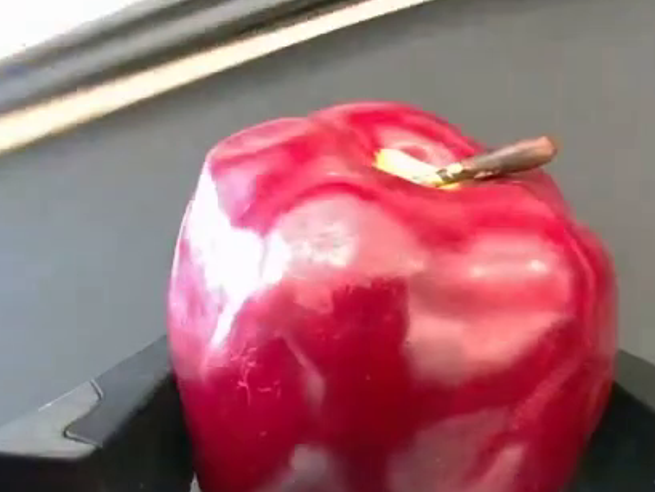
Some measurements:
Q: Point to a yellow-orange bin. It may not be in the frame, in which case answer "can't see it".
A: can't see it
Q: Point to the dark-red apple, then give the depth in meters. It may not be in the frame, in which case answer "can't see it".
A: (389, 322), 0.06 meters
